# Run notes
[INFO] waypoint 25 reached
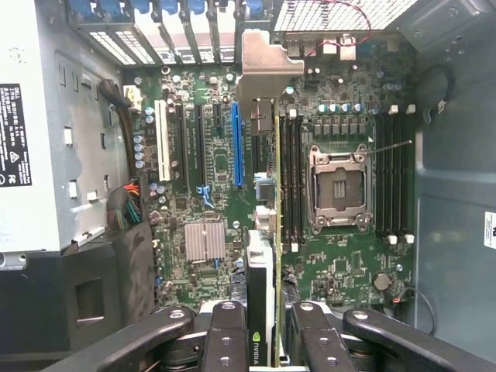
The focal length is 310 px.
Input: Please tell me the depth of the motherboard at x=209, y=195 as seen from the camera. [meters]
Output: Around 0.347 m.
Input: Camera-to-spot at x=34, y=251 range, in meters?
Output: Around 0.198 m.
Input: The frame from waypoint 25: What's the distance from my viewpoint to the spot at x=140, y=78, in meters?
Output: Around 0.330 m.
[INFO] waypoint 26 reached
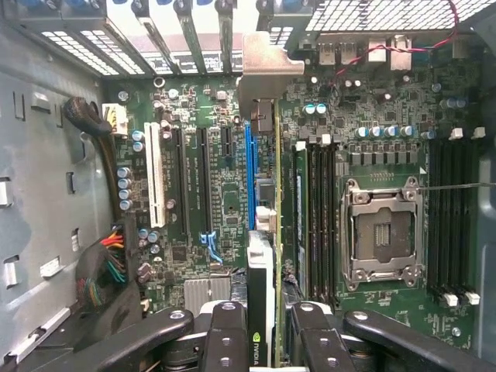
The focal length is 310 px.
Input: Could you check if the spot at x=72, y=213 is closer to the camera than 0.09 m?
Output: No.
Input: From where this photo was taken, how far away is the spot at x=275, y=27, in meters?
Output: Around 0.164 m.
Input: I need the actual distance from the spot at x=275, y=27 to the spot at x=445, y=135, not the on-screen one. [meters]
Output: Around 0.181 m.
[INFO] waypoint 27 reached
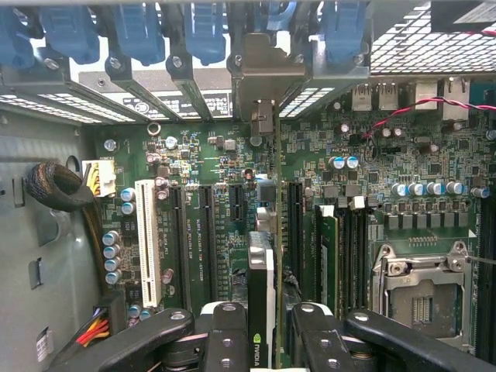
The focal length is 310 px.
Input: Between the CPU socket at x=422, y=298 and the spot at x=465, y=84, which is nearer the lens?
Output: The spot at x=465, y=84.
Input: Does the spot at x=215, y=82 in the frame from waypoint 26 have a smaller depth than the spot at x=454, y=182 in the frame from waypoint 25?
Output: Yes.
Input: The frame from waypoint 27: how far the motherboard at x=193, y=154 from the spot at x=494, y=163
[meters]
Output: Around 0.217 m.
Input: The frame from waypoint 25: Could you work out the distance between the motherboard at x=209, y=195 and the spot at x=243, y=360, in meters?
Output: Around 0.278 m.
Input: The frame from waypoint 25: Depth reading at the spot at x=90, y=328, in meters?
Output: Around 0.218 m.
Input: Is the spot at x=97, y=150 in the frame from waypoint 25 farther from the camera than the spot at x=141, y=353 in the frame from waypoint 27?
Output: Yes.
